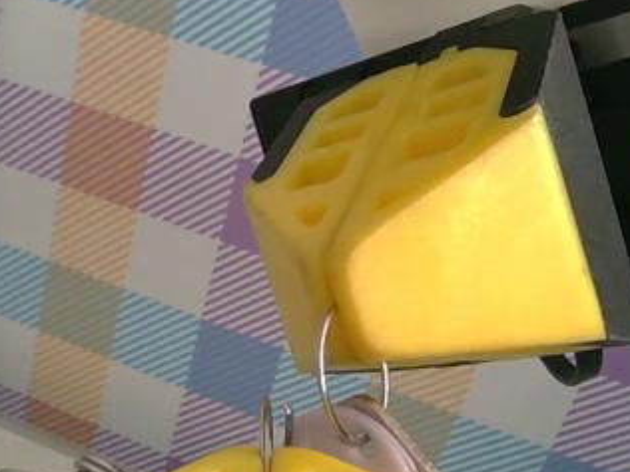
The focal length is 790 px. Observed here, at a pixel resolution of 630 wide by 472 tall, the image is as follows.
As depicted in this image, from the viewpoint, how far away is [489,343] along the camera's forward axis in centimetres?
10.5

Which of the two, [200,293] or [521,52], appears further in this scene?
[200,293]

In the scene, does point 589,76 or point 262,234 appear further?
point 589,76

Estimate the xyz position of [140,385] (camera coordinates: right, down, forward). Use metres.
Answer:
(-0.187, 0.160, 0.837)

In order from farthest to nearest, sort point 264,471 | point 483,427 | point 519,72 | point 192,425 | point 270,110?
point 192,425
point 483,427
point 270,110
point 519,72
point 264,471

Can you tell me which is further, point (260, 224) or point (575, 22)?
point (575, 22)

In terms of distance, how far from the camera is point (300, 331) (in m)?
0.114

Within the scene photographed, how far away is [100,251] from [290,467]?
737mm

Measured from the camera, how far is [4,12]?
2.359 ft

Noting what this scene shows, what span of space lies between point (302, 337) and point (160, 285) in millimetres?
692

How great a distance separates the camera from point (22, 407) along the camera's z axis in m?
0.887

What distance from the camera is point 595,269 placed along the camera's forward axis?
0.370ft

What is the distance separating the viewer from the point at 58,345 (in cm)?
84.4

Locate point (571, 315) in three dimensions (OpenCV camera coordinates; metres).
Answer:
(0.034, 0.011, 0.109)

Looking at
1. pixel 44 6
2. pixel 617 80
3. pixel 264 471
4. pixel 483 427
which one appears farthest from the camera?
pixel 483 427

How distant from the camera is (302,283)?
10.6cm

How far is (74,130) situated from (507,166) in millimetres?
700

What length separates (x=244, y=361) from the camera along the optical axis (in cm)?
79.5

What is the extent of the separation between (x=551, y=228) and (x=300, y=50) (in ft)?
1.923

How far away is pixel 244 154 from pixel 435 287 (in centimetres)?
62.5

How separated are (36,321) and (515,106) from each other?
0.809m

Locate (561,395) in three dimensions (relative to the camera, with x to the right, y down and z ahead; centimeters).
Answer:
(22.0, 14.2, 72.5)

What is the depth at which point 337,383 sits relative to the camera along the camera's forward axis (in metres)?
0.777
